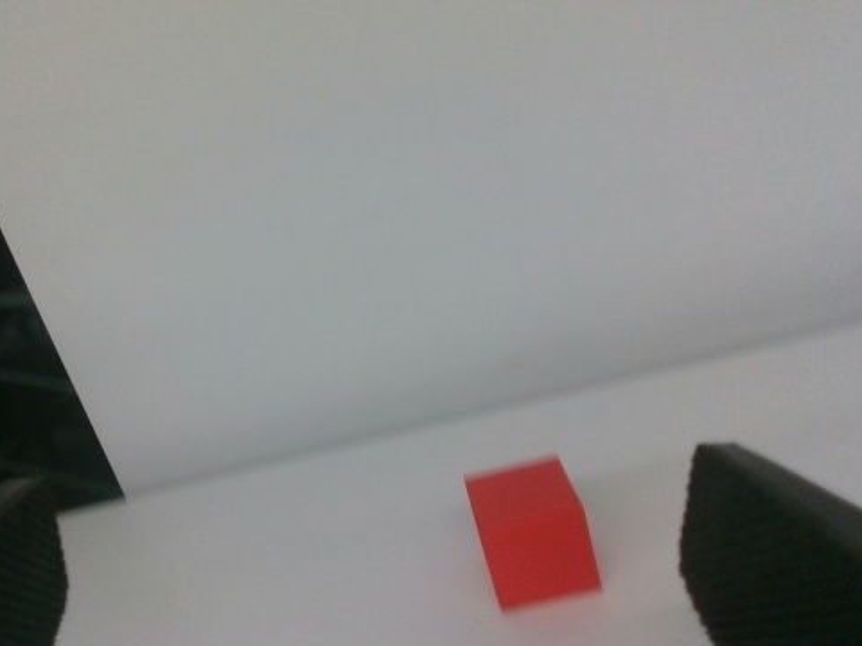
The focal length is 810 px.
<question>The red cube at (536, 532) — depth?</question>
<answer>38.0cm</answer>
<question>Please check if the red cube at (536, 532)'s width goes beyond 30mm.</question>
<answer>Yes</answer>
